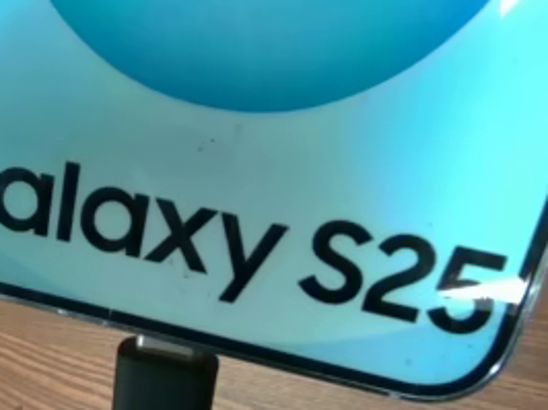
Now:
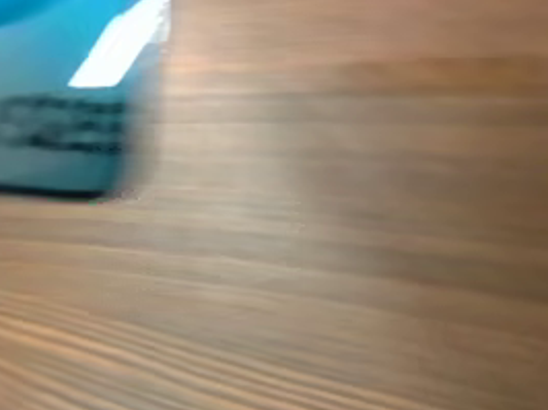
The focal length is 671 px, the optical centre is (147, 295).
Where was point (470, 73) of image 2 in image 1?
out of view
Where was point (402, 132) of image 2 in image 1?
hidden
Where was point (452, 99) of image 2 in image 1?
out of view
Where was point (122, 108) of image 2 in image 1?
moved
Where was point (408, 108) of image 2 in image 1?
hidden
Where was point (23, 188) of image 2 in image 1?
moved
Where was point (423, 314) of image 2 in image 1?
out of view
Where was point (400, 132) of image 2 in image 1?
hidden
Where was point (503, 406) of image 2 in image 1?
out of view
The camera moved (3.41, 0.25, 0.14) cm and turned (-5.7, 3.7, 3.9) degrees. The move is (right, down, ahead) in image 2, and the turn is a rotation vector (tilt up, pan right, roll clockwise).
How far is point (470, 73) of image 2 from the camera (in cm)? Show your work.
Match in image 1: out of view, so can't triangulate
Depth ≈ 25.7 cm
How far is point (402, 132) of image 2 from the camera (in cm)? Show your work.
Match in image 1: hidden, so can't triangulate
Depth ≈ 27.3 cm
